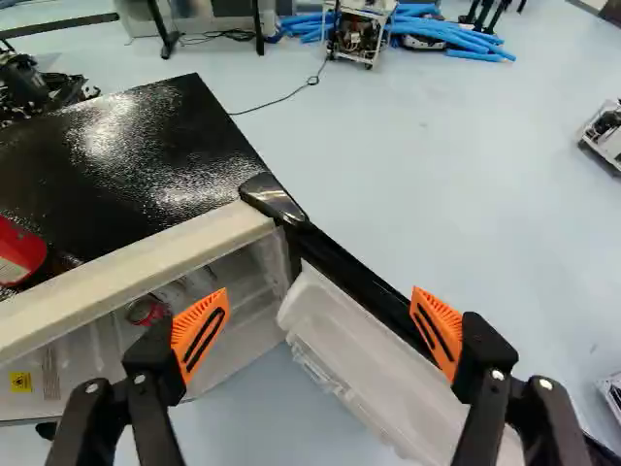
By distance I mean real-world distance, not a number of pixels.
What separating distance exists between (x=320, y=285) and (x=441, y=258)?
114.5 cm

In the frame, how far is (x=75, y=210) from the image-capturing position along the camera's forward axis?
27.0 cm

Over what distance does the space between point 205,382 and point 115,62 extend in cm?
294.5

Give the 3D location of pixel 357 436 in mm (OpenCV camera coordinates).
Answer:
(136, 687, 813)

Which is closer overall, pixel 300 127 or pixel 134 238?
pixel 134 238

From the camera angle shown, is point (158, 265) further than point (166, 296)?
No

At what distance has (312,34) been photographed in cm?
243.0

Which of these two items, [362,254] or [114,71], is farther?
[114,71]

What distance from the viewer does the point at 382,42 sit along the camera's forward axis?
2346mm

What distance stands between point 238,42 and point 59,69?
5.523 ft

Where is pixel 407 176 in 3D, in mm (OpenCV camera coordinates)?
(580, -438, 1535)

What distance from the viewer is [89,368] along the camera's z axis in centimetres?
43.1

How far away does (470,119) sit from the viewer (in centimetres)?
192.5

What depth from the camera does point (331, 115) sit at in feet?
6.056

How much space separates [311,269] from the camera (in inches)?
11.07

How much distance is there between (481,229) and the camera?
1.344 meters

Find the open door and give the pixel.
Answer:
(364, 354)

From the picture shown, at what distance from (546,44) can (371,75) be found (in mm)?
2830
